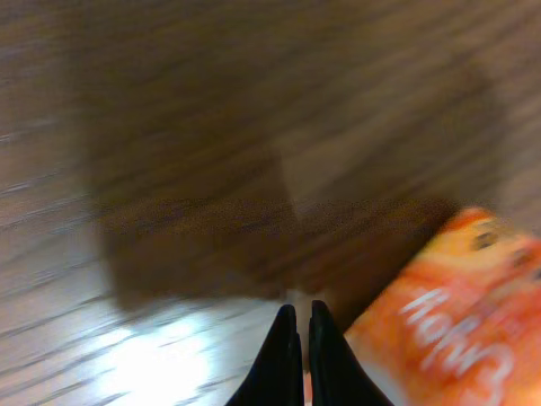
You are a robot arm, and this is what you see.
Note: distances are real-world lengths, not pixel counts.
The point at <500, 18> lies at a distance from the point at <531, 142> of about 3.9 cm.
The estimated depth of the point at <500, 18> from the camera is 9.6 cm.
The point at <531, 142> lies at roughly 10.8 cm from the camera.
